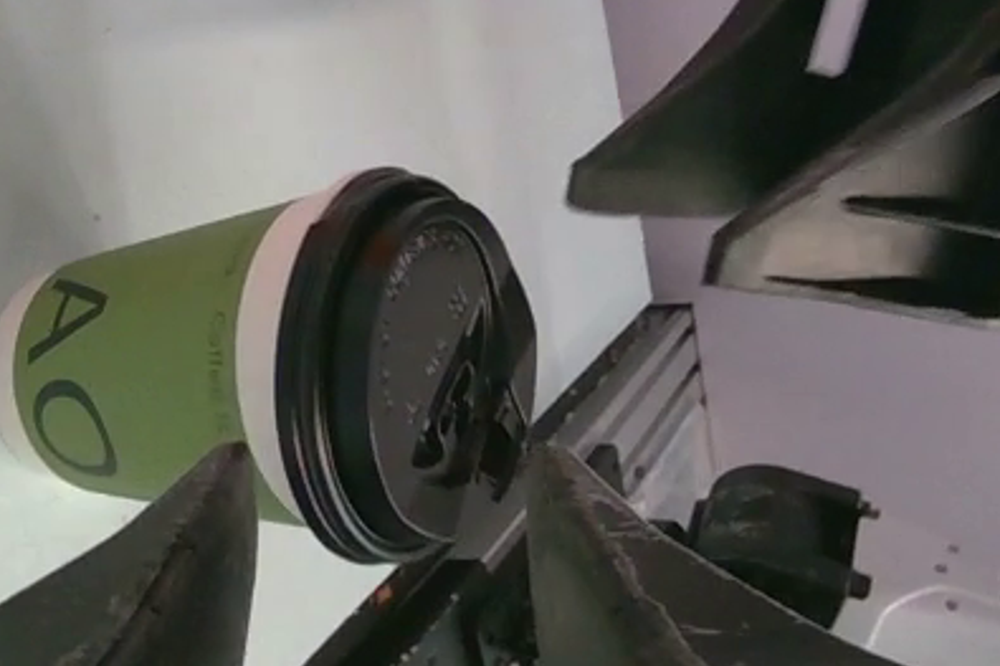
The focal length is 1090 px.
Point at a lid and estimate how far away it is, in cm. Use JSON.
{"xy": [416, 360], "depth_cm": 23.6}
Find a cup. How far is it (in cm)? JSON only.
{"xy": [168, 370], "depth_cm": 23.9}
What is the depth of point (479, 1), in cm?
55.1
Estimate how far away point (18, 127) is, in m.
0.300
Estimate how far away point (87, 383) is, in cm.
25.8
